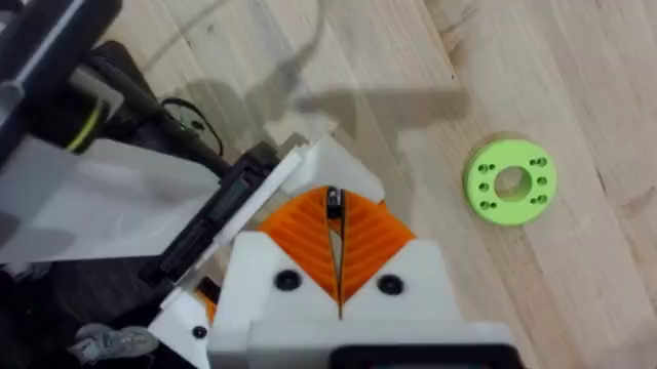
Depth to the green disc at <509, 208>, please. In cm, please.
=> 38.5 centimetres.
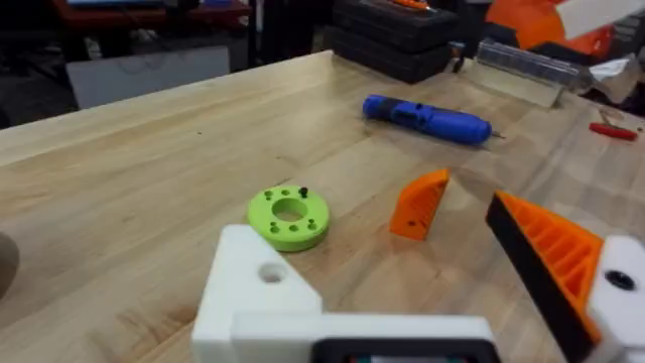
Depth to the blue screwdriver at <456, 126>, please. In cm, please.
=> 57.3 centimetres.
